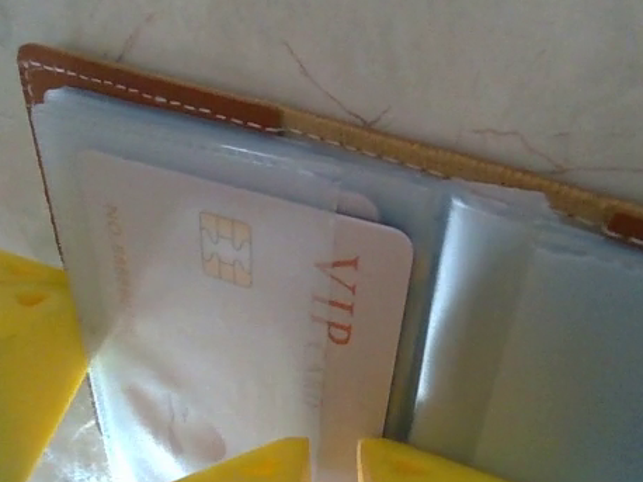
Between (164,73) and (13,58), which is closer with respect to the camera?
(164,73)

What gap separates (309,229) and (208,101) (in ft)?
0.088

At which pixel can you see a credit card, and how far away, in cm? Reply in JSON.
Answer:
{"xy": [236, 319], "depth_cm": 8.8}

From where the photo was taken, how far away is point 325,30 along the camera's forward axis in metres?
0.071

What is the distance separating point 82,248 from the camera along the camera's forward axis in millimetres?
101

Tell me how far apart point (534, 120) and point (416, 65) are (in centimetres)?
1.5

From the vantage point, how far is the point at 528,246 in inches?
2.40

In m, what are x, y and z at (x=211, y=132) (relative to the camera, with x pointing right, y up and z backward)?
(-0.016, 0.016, -0.080)

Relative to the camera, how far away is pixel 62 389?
0.105m

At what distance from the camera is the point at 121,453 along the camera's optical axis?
125 millimetres

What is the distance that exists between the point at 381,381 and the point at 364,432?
1.2cm

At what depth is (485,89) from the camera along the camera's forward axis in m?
0.063

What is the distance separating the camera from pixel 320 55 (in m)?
0.073

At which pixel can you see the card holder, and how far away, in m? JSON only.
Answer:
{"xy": [150, 89], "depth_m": 0.090}

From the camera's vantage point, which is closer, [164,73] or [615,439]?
[615,439]

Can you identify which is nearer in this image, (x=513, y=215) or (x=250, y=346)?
(x=513, y=215)

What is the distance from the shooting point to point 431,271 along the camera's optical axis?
0.069m

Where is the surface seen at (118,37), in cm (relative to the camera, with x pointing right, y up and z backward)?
(-3.4, 3.4, -9.2)
